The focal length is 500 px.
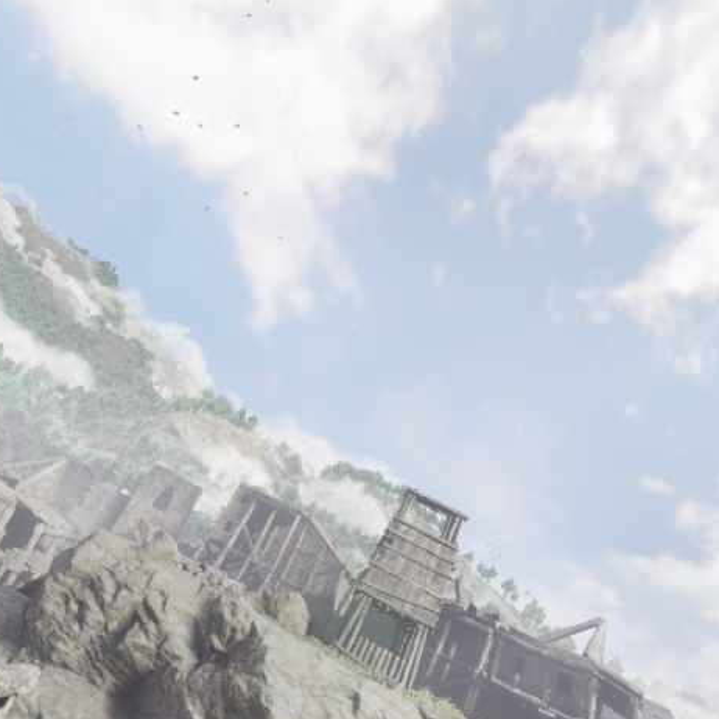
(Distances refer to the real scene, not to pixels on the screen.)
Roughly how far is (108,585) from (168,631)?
268 cm

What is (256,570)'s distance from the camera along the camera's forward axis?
4119 cm

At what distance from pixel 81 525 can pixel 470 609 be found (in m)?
43.5

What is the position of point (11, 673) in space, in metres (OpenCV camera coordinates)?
(-4.98, 4.53, 6.33)

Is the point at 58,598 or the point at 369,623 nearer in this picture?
the point at 58,598

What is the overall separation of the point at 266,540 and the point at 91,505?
2279 cm

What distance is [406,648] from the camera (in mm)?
23191

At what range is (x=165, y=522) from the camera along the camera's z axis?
2013 inches

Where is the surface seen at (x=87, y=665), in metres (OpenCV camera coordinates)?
(-8.12, 9.23, 13.41)

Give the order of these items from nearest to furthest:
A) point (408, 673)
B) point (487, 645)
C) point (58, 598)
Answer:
point (58, 598)
point (408, 673)
point (487, 645)

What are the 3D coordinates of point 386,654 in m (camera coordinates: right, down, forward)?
(1.15, 12.96, 20.36)

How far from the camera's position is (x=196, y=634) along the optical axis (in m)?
14.5

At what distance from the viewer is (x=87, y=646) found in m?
13.6

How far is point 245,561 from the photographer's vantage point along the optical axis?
130 feet

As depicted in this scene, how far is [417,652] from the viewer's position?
67.7ft

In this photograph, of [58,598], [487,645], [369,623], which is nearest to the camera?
[58,598]

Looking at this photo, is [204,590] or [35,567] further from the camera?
[35,567]

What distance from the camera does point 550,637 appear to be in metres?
28.7

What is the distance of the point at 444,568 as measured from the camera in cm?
2273

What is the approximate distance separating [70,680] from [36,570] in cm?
1668

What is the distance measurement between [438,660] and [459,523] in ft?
32.3

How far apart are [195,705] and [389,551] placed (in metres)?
12.3

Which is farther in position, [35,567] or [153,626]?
[35,567]
